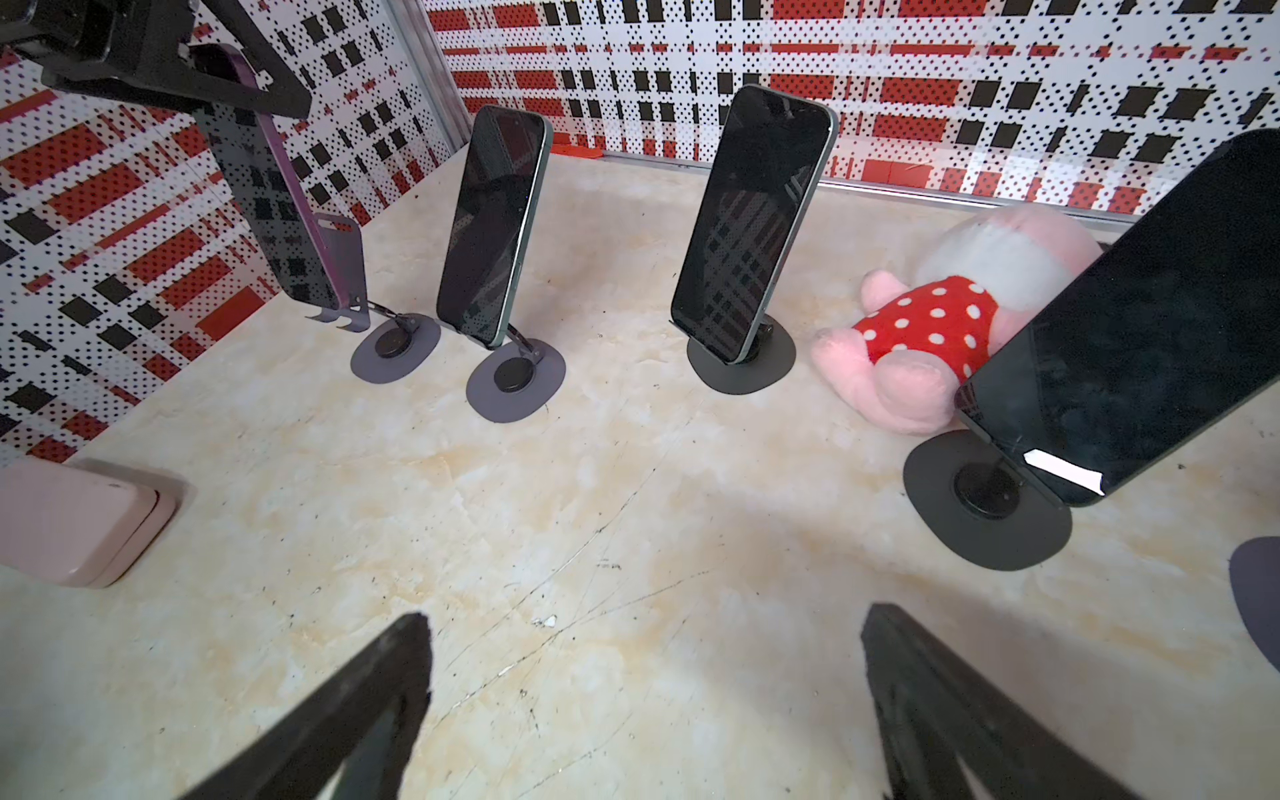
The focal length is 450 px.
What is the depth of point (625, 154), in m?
0.645
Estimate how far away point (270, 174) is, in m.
0.278
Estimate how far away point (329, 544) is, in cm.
32.0
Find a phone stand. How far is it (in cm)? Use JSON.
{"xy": [993, 518], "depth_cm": 26.0}
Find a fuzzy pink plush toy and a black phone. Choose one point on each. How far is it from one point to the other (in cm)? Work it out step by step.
Fuzzy pink plush toy: pixel (895, 365), depth: about 24.5 cm
Black phone: pixel (1153, 345), depth: about 18.7 cm
Gap across the image: about 7.7 cm
Depth gap = 24.5 - 18.7 = 5.8 cm
Straight-line distance = sqrt(gap across the image^2 + depth gap^2) = sqrt(7.7^2 + 5.8^2) = 9.6 cm
